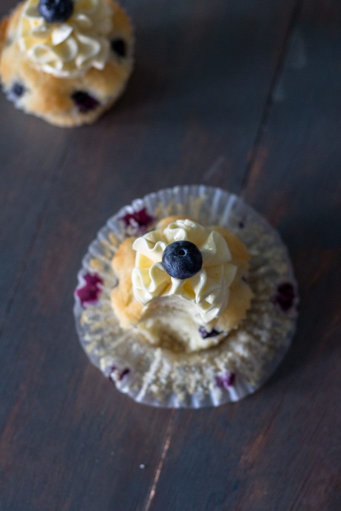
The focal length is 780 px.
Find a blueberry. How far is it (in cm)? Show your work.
Position in the image: (182, 259)
Edge pixels: (162, 258), (201, 260)
Size in the image = sqrt((201 - 162)^2 + (260 - 258)^2) = 39 px
True size ≈ 1.6 cm
Distance from the camera = focal length * true size / size in the image = 780 * 1.6 / 39 = 32.0 cm
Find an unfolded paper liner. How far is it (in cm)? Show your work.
Position in the image: (213, 362)
Edge pixels: (129, 394), (260, 217)
Size in the image = sqrt((260 - 129)^2 + (394 - 217)^2) = 220 px
True size ≈ 10.7 cm
Distance from the camera = focal length * true size / size in the image = 780 * 10.7 / 220 = 37.9 cm
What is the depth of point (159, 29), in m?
0.438
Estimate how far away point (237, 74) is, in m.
0.432
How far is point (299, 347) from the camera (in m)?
0.402
